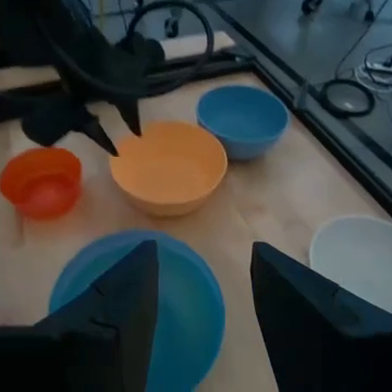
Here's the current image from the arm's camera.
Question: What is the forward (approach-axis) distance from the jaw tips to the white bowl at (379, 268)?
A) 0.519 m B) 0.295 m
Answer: B

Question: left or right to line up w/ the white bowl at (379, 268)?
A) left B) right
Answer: B

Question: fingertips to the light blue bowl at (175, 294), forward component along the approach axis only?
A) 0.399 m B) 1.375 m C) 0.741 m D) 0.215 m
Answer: D

